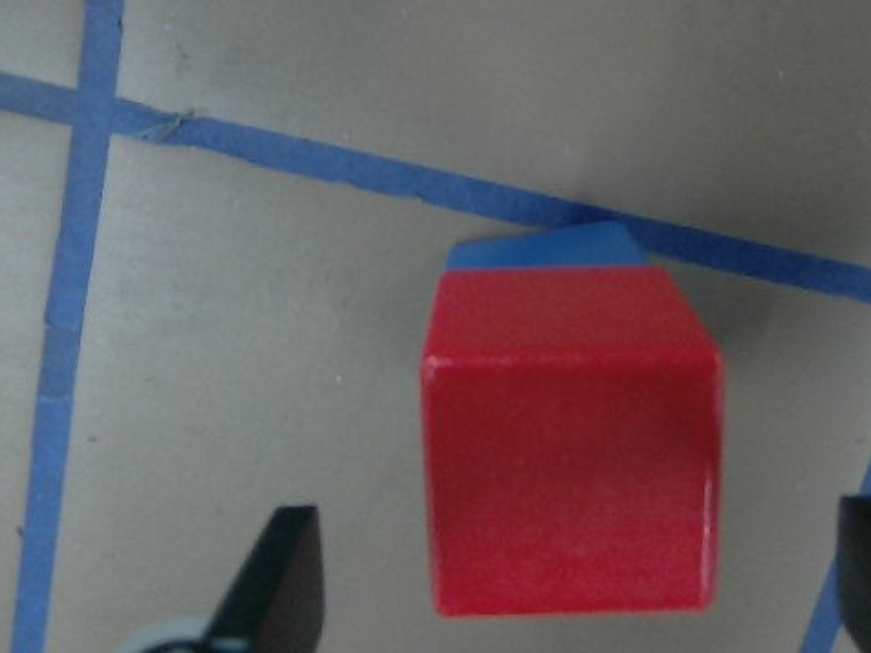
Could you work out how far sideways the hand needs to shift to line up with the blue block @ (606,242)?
12 millimetres to the right

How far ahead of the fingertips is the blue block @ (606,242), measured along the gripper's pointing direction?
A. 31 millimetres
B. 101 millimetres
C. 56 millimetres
C.

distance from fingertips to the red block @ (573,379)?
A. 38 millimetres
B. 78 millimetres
A.

